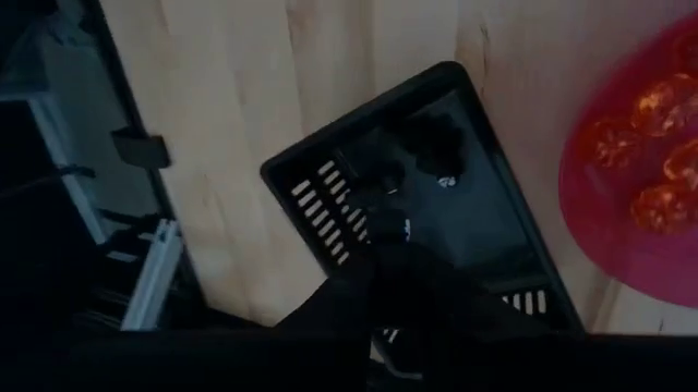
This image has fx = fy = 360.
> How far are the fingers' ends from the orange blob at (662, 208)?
roughly 5.6in
